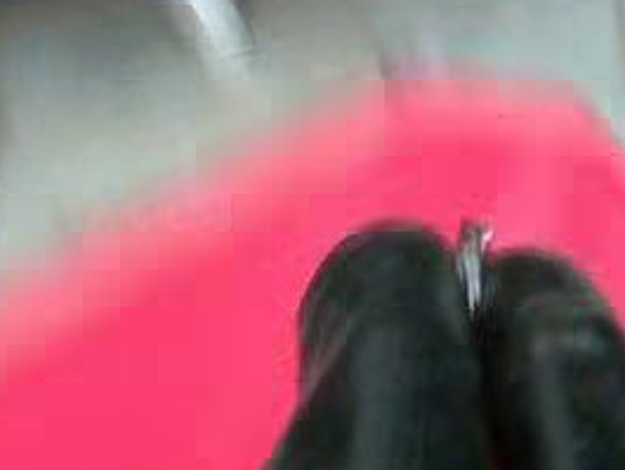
Along the camera's viewing axis, pixel (364, 41) is 86.6 centimeters out.
Along the camera's viewing axis, pixel (482, 8) is 85.4 centimeters out.
Along the camera's viewing axis, pixel (95, 107) is 92.8 centimeters out.
Along the camera's viewing axis, pixel (399, 10) is 87.8 centimeters out.
